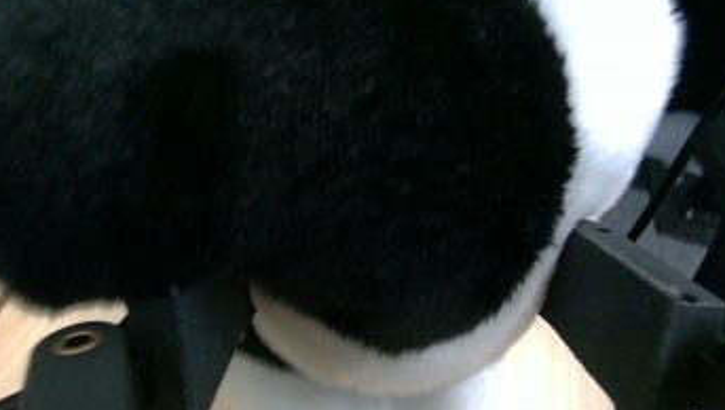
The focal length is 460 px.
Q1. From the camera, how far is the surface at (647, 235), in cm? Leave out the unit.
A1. 121.0

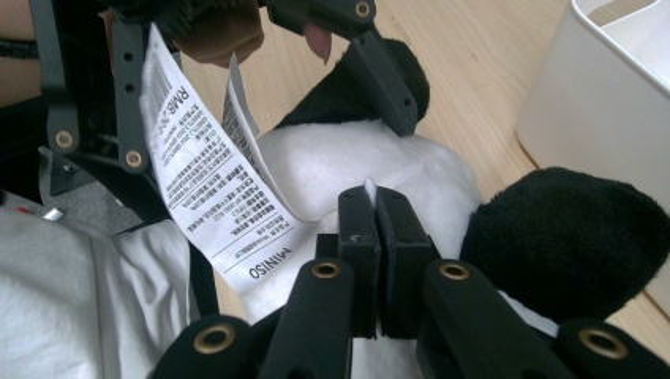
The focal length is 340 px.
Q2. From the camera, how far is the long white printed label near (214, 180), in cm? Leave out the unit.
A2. 11.9

